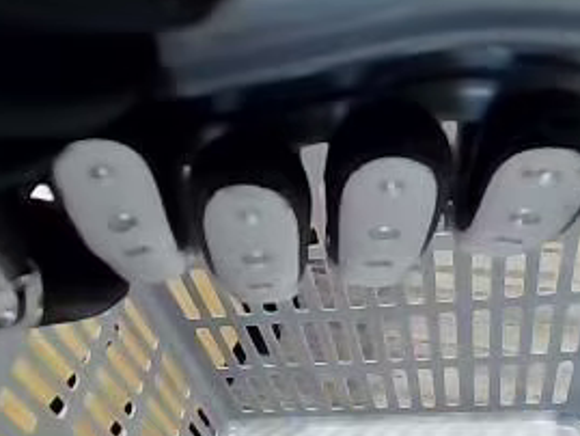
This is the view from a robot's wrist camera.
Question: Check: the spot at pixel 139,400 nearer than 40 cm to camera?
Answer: yes

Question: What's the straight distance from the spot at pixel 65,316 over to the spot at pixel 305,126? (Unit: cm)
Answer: approx. 5.1 cm

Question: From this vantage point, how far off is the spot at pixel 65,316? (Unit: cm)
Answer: approx. 10.4 cm

